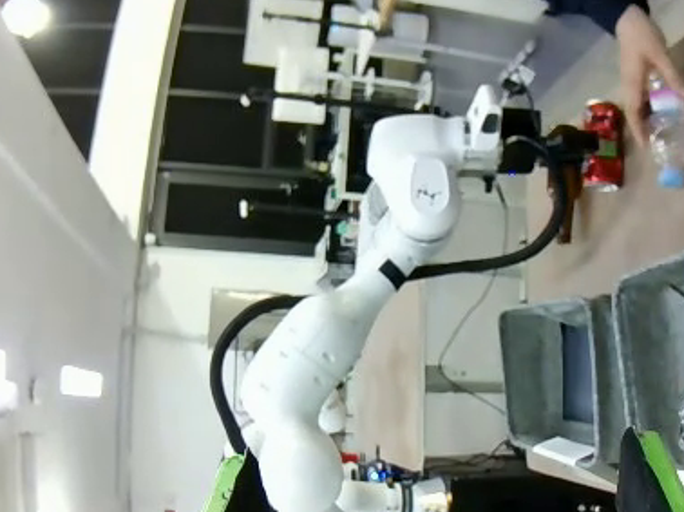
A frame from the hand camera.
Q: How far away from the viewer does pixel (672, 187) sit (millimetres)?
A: 763 mm.
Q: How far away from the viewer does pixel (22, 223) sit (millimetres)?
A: 2935 mm.
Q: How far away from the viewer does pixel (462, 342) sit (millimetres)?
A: 2848 mm.
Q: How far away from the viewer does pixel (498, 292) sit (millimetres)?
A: 2935 mm.
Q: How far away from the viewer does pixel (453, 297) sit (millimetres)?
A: 2882 mm.
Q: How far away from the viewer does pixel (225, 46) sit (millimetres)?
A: 5882 mm.
